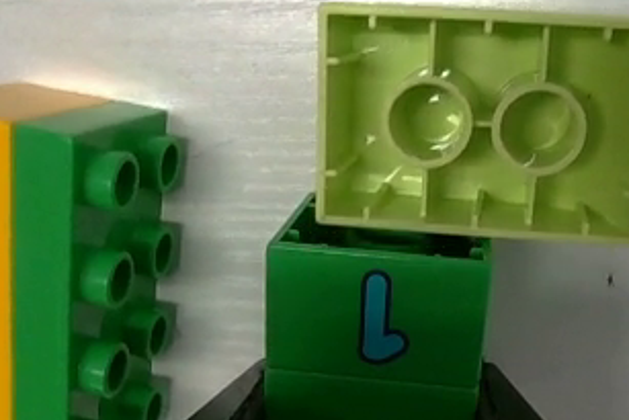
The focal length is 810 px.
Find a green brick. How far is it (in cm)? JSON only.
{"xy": [375, 373], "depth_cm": 11.9}
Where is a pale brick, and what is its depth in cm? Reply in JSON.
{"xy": [488, 121], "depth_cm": 11.5}
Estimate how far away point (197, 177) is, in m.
0.145
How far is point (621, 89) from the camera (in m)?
0.112
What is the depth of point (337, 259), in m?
0.112
